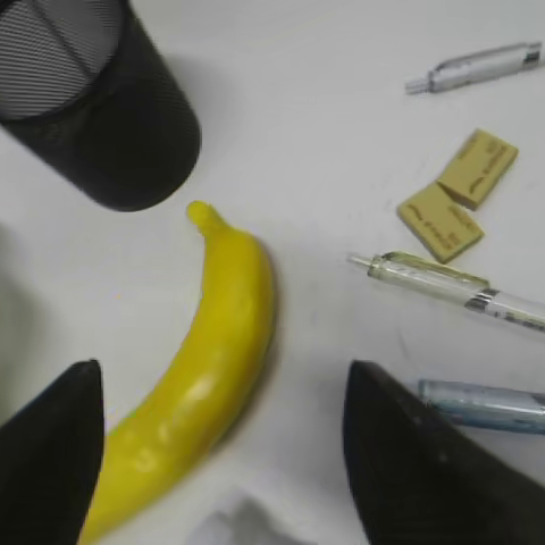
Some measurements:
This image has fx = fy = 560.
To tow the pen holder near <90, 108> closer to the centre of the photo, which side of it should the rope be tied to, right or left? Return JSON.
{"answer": "right"}
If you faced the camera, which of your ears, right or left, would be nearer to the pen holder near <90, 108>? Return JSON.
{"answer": "right"}
